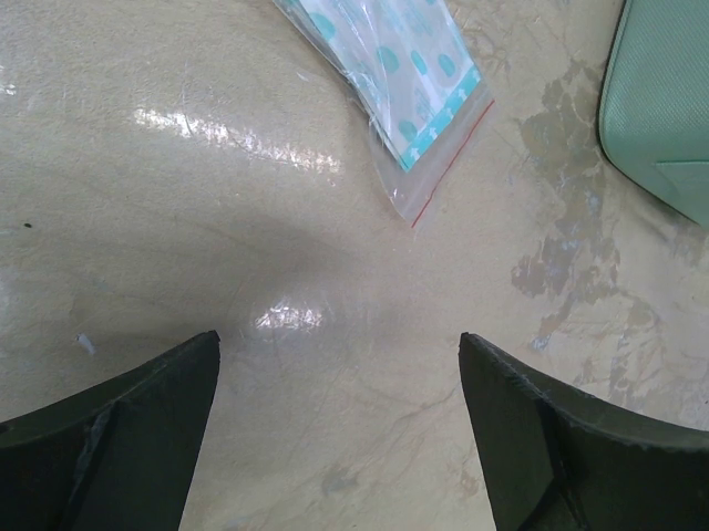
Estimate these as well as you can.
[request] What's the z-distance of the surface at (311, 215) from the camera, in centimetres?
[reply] Approx. 17.9 cm.
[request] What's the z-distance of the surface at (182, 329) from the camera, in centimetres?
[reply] Approx. 15.9 cm.
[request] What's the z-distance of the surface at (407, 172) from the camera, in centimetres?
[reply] Approx. 19.5 cm.
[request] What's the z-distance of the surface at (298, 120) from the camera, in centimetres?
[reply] Approx. 16.9 cm.
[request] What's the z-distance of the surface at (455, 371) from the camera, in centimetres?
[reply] Approx. 24.7 cm.
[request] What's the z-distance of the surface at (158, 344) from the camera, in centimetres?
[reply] Approx. 15.6 cm.
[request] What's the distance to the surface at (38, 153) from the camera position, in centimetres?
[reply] Approx. 12.7 cm.
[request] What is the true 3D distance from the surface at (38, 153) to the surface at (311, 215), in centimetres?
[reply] Approx. 9.3 cm.
